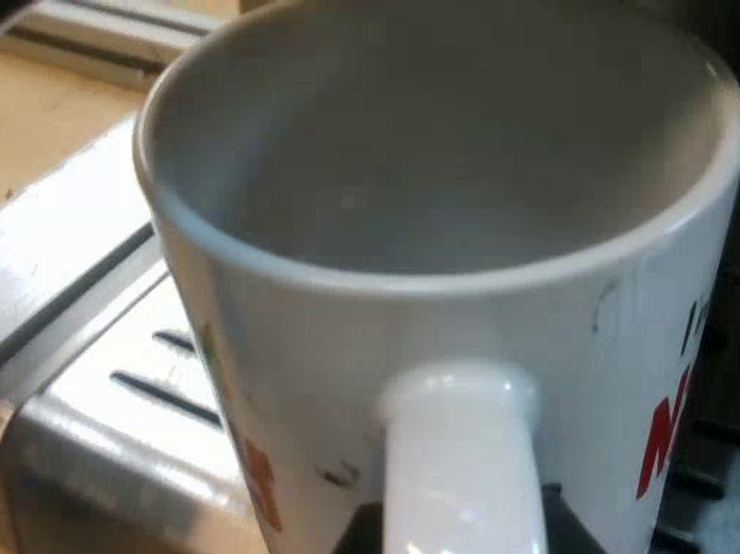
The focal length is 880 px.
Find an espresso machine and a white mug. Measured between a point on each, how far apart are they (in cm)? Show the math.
Espresso machine: at (108, 477), depth: about 21.2 cm
White mug: at (440, 216), depth: about 18.4 cm
Gap across the image: about 9.8 cm
Depth gap = 21.2 - 18.4 = 2.8 cm
Total distance = sqrt(gap across the image^2 + depth gap^2) = sqrt(9.8^2 + 2.8^2) = 10.2 cm
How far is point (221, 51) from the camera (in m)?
0.143
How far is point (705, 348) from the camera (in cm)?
23.5
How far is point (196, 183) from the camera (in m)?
0.141
